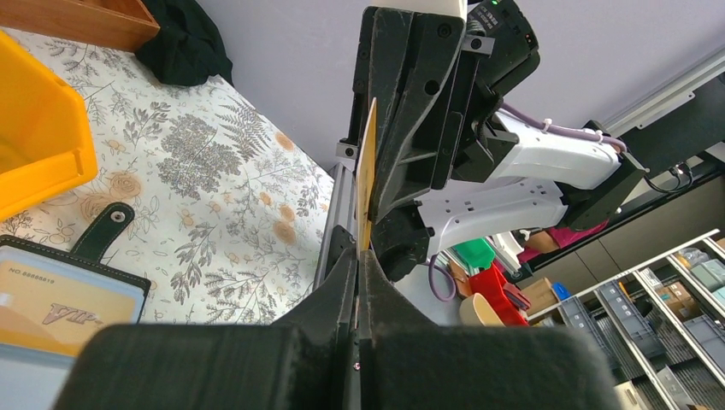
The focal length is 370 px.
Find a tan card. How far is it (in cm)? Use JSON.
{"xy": [56, 309], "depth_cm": 24.8}
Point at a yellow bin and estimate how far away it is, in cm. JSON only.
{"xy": [46, 141], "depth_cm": 29.0}
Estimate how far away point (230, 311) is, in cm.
36.9
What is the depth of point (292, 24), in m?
0.65
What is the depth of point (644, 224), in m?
4.65
